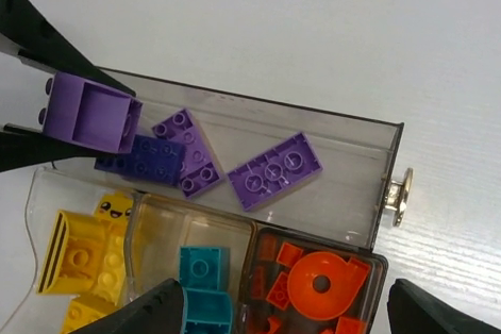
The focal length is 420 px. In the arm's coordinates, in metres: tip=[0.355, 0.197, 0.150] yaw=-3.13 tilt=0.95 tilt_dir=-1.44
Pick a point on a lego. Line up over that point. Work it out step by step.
Lego: pixel (203, 264)
Spot straight below the gripper: (322, 277)
Error right in the image ≈ -0.085 m
Error up in the image ≈ 0.010 m
Image right, in the arm's axes = (cos(yaw), sin(yaw)) = (cos(-3.13), sin(-3.13)) = (-1.000, -0.012)
Image up, in the arm's axes = (-sin(yaw), cos(yaw)) = (0.012, -1.000)
Move = error right × image right + error up × image up = -0.085 × (-1.000, -0.012) + 0.010 × (0.012, -1.000) = (0.085, -0.009) m
Target = tip + move = (0.355, 0.197) + (0.085, -0.009) = (0.440, 0.188) m
Length of the move = √(0.085² + (-0.009)²) = 0.085 m
Lined up already (within 0.02 m)? 0.085 ≥ 0.02, so no
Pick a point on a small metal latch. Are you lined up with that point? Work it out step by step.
Small metal latch: pixel (397, 195)
Spot straight below the gripper: (322, 277)
Error right in the image ≈ 0.052 m
Error up in the image ≈ 0.052 m
Image right, in the arm's axes = (cos(yaw), sin(yaw)) = (cos(-3.13), sin(-3.13)) = (-1.000, -0.012)
Image up, in the arm's axes = (-sin(yaw), cos(yaw)) = (0.012, -1.000)
Move = error right × image right + error up × image up = 0.052 × (-1.000, -0.012) + 0.052 × (0.012, -1.000) = (-0.051, -0.053) m
Target = tip + move = (0.355, 0.197) + (-0.051, -0.053) = (0.304, 0.144) m
Length of the move = √((-0.051)² + (-0.053)²) = 0.074 m
Lined up (within 0.02 m)? 0.074 ≥ 0.02, so no
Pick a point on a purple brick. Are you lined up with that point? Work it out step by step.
Purple brick: pixel (281, 168)
Spot straight below the gripper: (322, 277)
Error right in the image ≈ -0.026 m
Error up in the image ≈ 0.076 m
Image right, in the arm's axes = (cos(yaw), sin(yaw)) = (cos(-3.13), sin(-3.13)) = (-1.000, -0.012)
Image up, in the arm's axes = (-sin(yaw), cos(yaw)) = (0.012, -1.000)
Move = error right × image right + error up × image up = -0.026 × (-1.000, -0.012) + 0.076 × (0.012, -1.000) = (0.027, -0.076) m
Target = tip + move = (0.355, 0.197) + (0.027, -0.076) = (0.382, 0.121) m
Length of the move = √(0.027² + (-0.076)²) = 0.081 m
Lined up (within 0.02 m)? 0.081 ≥ 0.02, so no
